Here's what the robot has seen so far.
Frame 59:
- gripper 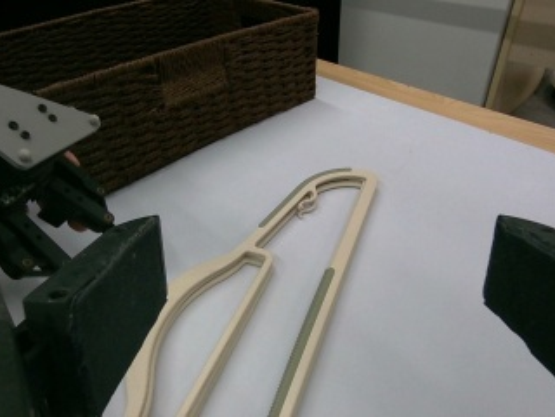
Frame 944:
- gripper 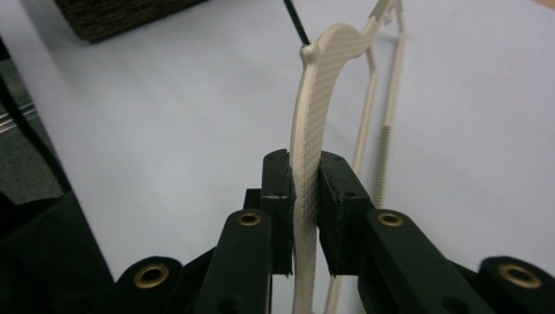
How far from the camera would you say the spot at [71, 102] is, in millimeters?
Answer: 241 mm from the camera.
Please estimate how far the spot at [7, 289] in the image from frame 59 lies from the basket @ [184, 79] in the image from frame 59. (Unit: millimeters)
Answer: It's about 256 mm.
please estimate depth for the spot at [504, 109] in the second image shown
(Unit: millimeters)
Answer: Estimated at 237 mm.
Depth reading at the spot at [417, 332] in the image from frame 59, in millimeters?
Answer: Roughly 257 mm.
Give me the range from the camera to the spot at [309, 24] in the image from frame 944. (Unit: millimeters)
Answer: The camera is 303 mm from the spot at [309, 24] in the image from frame 944.
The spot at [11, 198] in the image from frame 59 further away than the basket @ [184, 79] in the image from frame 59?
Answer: no
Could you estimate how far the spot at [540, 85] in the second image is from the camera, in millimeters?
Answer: 252 mm from the camera.
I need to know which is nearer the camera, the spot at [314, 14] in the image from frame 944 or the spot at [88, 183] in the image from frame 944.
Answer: I'd say the spot at [88, 183] in the image from frame 944.
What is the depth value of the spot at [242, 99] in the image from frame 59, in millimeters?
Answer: Approximately 466 mm.
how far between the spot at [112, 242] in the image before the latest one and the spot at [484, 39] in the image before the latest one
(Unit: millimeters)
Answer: Looks like 1547 mm.
